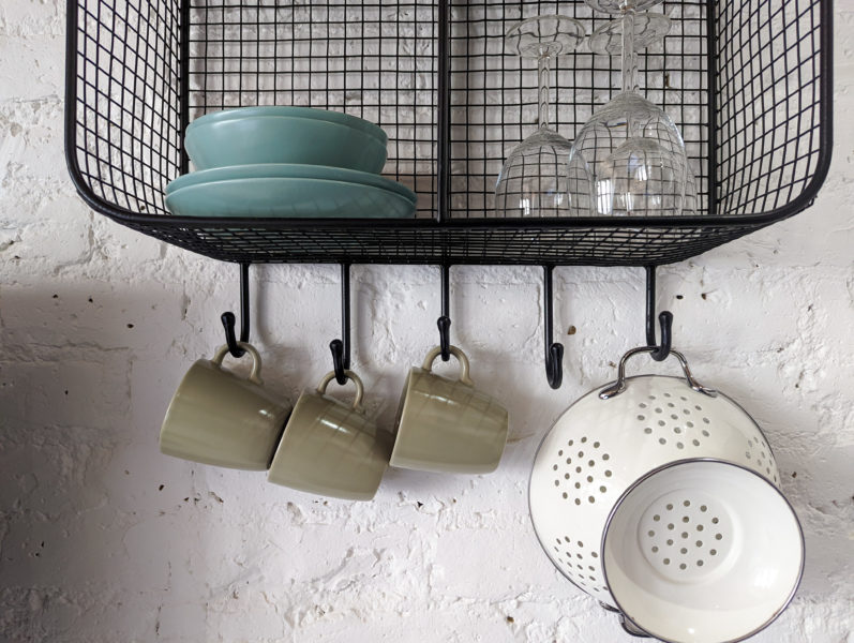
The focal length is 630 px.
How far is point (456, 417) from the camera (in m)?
0.726
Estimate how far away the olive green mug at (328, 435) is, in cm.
73.5
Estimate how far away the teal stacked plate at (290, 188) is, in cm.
58.4
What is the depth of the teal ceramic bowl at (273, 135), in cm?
61.2
